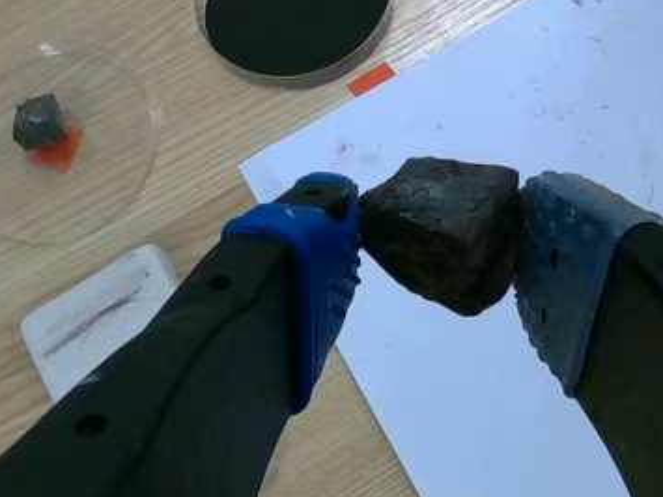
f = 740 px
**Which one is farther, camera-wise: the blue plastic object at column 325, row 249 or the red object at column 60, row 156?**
the red object

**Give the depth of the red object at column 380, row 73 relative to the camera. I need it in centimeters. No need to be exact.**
32 centimeters

